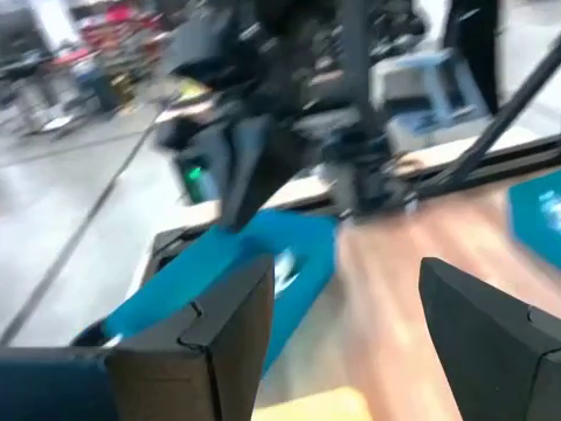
| the spot at pixel (47,124) camera distance | 5.20 m |
| the spot at pixel (11,331) depth | 2.03 m |
| depth of the spot at pixel (194,256) | 0.54 m |
| dist the spot at pixel (380,352) to the spot at pixel (11,331) | 2.25 m |
| range to the spot at pixel (380,352) | 0.39 m |
| closer to camera (the spot at pixel (5,87) vs the spot at pixel (478,40)) | the spot at pixel (478,40) |
| the spot at pixel (110,16) z distance from camera | 4.92 m |
